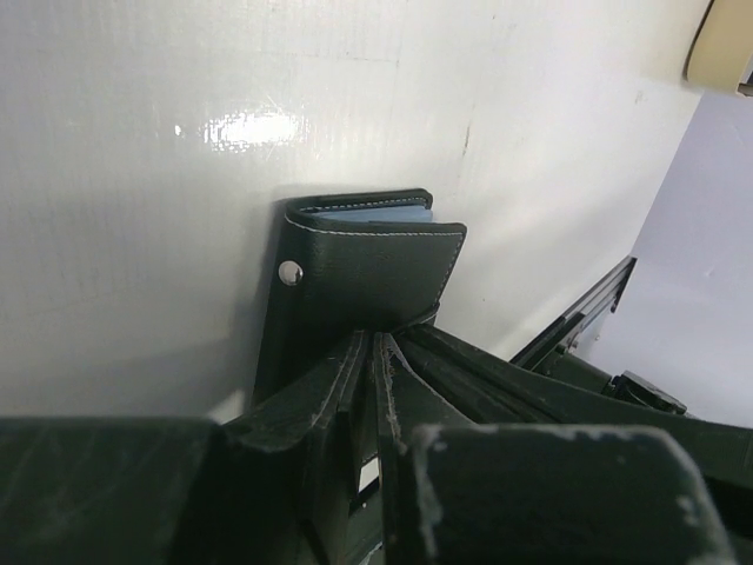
With a tolerance of 0.019 meters, is the gripper pointed at the pale blue credit card seen at (367,217)?
=> No.
Check whether the end effector's approach axis comes within 0.01 meters of the card holder seen at (374,274).
=> No.
How far ahead of your fingertips is the pale blue credit card seen at (367,217), counting only the way the gripper faces in m?
=> 0.02 meters.
